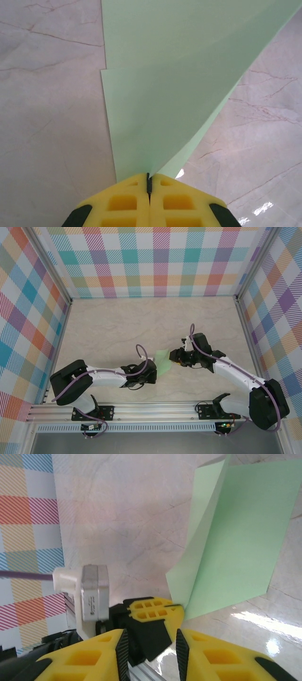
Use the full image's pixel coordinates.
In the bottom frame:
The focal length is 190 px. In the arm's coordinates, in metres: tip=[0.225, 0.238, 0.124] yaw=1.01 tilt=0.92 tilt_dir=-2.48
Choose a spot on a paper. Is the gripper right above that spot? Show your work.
Paper: pixel (236, 543)
Spot straight below the gripper: (252, 591)
Offset right in the picture ≈ -0.017 m
Offset up in the picture ≈ 0.041 m
Picture right, in the arm's axes = (cos(yaw), sin(yaw)) = (cos(1.01), sin(1.01)) = (0.532, 0.847)
Picture up, in the arm's axes = (-sin(yaw), cos(yaw)) = (-0.847, 0.532)
Move = offset right * picture right + offset up * picture up = -0.017 * (0.532, 0.847) + 0.041 * (-0.847, 0.532) = (-0.044, 0.007) m
Target = tip + move = (0.225, 0.238) + (-0.044, 0.007) = (0.181, 0.245) m
Distance to move = sqrt((-0.044)^2 + 0.007^2) = 0.045 m
Lined up (within 0.02 m)? 0.045 >= 0.02, so no
